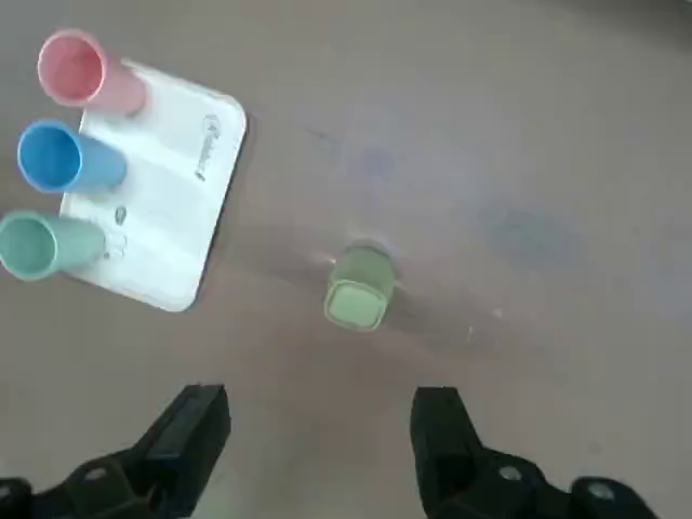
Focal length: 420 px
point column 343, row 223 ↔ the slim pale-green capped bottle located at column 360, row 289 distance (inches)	9.3
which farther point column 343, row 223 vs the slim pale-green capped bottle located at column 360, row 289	point column 343, row 223
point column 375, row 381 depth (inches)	23.3
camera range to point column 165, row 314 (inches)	23.7
